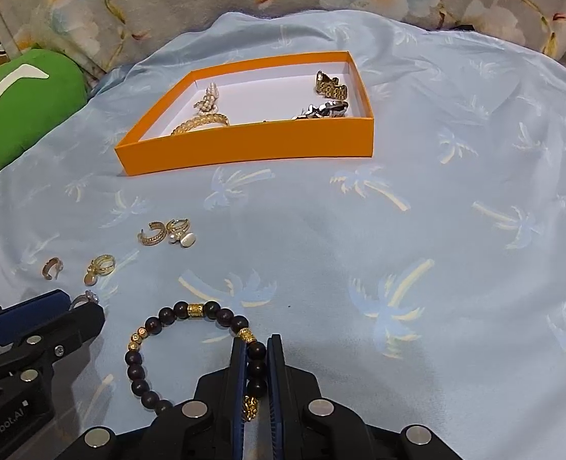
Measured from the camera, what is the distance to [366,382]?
10.9 cm

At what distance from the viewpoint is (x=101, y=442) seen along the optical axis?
0.053m

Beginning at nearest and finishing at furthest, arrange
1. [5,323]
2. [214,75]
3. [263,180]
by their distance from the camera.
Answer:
[5,323] → [263,180] → [214,75]

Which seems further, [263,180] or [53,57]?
[53,57]

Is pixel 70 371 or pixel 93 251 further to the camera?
pixel 93 251

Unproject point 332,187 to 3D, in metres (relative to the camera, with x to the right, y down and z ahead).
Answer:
(0.032, -0.028, 0.200)

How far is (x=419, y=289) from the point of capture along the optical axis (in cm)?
13.6

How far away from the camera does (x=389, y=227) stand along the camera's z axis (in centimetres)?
16.7

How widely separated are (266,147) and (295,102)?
11.1 cm

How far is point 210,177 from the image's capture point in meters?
0.228

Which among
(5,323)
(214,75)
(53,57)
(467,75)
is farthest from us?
(53,57)

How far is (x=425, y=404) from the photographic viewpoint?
9.8cm

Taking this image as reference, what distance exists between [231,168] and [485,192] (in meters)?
0.182

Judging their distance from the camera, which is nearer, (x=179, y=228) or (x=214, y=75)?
(x=179, y=228)

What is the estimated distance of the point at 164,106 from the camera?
31.0 cm

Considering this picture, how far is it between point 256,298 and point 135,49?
62.1 cm

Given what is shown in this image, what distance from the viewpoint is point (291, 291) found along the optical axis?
146 mm

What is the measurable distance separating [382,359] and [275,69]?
365mm

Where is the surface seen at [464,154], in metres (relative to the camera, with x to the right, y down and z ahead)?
(0.142, -0.062, 0.213)

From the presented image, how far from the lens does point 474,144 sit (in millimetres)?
222

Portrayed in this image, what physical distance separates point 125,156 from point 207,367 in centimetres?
20.2

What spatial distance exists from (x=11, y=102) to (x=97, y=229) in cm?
51.2

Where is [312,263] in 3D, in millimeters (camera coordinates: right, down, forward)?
(15, 17, 157)
